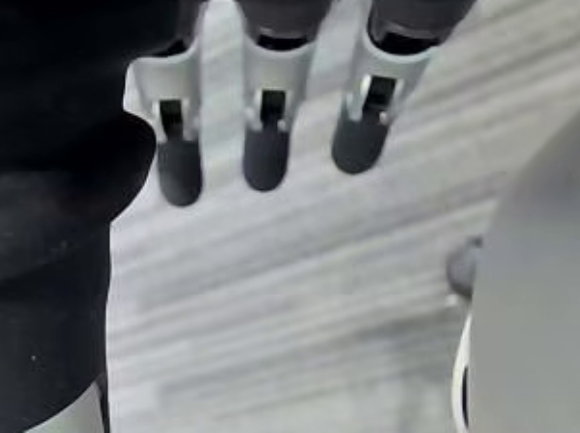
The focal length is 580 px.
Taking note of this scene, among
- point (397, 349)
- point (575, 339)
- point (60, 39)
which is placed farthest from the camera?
point (397, 349)

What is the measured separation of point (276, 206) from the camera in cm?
61.3

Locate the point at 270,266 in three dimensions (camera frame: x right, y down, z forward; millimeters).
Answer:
(-20, 53, 601)

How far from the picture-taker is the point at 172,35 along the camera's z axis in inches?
2.56

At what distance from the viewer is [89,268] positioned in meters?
0.07

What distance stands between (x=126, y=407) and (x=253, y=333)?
0.564 feet

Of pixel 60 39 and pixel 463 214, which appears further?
pixel 463 214

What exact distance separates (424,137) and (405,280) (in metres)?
0.14

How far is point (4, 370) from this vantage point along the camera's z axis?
5.9 centimetres

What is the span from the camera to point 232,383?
0.59 m

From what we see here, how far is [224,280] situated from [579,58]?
0.39 metres

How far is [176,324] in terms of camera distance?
61.9cm

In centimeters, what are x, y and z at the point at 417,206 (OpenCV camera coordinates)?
(12.0, -0.8, 57.0)

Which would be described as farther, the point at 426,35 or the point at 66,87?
the point at 426,35

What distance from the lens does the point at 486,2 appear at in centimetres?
59.3

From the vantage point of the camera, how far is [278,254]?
23.67 inches

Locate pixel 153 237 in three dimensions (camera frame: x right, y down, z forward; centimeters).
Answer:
(-15.5, 2.4, 65.0)

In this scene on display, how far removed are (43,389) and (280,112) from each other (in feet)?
0.40

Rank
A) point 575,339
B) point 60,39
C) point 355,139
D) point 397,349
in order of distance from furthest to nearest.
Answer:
1. point 397,349
2. point 355,139
3. point 575,339
4. point 60,39

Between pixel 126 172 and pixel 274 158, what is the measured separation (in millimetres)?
133

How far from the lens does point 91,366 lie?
0.228 ft

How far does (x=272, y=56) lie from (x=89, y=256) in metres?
0.10
